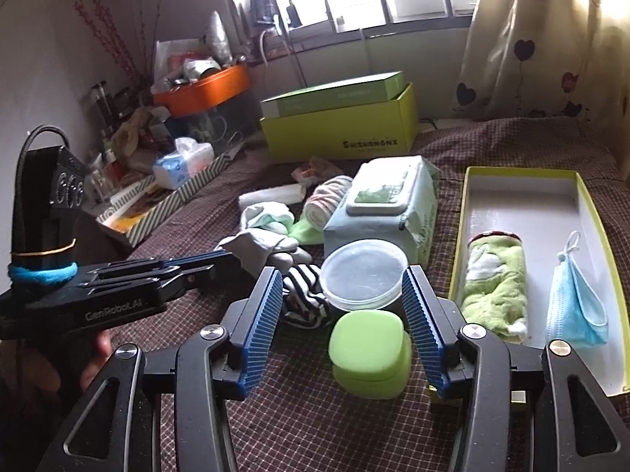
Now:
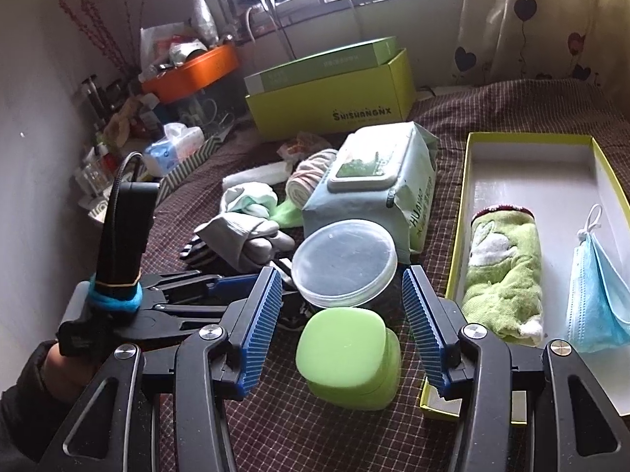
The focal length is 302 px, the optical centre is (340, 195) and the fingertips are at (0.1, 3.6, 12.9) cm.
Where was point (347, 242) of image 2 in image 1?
[367, 258]
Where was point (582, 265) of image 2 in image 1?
[560, 281]
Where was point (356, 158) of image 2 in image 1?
[371, 187]
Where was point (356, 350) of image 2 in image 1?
[378, 345]
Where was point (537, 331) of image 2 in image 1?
[522, 330]
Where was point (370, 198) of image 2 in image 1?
[384, 221]
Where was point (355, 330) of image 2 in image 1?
[377, 328]
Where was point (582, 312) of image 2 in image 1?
[560, 317]
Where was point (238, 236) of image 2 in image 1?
[263, 251]
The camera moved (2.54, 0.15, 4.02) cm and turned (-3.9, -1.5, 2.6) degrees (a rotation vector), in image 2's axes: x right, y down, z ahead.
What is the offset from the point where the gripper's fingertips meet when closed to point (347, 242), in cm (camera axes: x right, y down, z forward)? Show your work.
Same point in image 1: (367, 258)
Lens distortion: small
With the camera's turn undone = (367, 258) rotated by (3.9, 1.5, -2.6) degrees = (377, 236)
Disparity in x = 377 - 347 = 30 px
Pixels from centre = 377 - 340 = 37 px
Depth = (focal length * move right - pixels from centre * move ahead) / disparity = (302 * 2.54 - 37 * 4.02) / 30 = (767.08 - 148.74) / 30 = 618.34 / 30 = 20.6 cm
Right of the camera = (x - centre x) * depth / focal length = (347 - 340) * 20.6 / 302 = 0.5 cm
Down from the camera = (y - centre y) * depth / focal length = (242 - 195) * 20.6 / 302 = 3.2 cm
From the fingertips = (right, down, depth) - fingertips = (0.5, 3.2, 20.6) - (0.1, 3.6, 12.9) = (0.4, -0.4, 7.7) cm
Would the fingertips close on that exact spot? no
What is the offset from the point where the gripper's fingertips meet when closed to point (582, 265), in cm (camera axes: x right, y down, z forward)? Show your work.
Same point in image 1: (560, 281)
Lens distortion: too large to triangulate
Depth ≈ 15.4 cm
Right of the camera ≈ 16.7 cm
Down from the camera ≈ 4.8 cm
From the fingertips = (right, down, depth) - fingertips = (16.7, 4.8, 15.4) - (0.1, 3.6, 12.9) = (16.6, 1.2, 2.5) cm
Would the fingertips close on that exact spot? no
